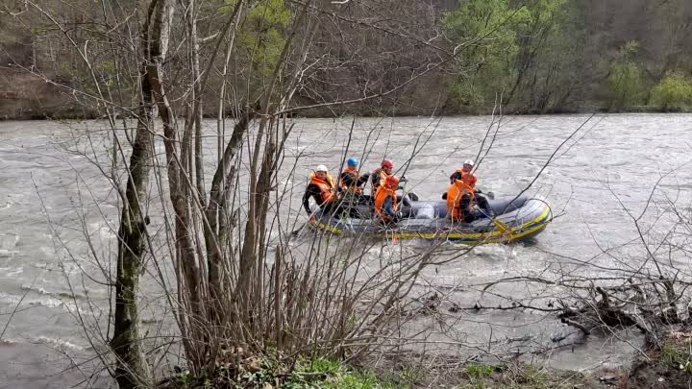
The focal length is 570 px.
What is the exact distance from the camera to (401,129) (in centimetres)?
1430

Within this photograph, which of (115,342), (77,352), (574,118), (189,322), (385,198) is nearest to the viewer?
(189,322)

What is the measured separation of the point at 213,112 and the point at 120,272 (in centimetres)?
131

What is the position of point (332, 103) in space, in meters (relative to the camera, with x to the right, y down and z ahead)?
(-0.07, -0.48, 3.03)

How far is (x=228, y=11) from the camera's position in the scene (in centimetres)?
369

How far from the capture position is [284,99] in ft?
10.5

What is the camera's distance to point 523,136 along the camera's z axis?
69.5 feet

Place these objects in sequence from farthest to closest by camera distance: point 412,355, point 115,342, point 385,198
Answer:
1. point 385,198
2. point 412,355
3. point 115,342

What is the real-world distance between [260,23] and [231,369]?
2.08 meters

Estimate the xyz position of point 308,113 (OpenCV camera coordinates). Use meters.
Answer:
(-0.31, -0.66, 4.72)

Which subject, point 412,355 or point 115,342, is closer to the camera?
point 115,342

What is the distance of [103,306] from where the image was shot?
7148 mm

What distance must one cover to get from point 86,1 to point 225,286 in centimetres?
194

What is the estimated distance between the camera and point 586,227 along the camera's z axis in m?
10.8

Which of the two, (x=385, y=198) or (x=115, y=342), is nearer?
(x=115, y=342)

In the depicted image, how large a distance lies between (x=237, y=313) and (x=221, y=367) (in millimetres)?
377

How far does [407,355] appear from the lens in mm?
4609

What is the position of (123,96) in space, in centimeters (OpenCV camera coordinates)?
(-142, -63, 368)

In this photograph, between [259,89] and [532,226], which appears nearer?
[259,89]

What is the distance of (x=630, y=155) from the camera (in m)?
17.7

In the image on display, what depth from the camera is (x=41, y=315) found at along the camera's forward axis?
7.11m

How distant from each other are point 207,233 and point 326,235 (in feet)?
2.77

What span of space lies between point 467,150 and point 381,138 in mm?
2946
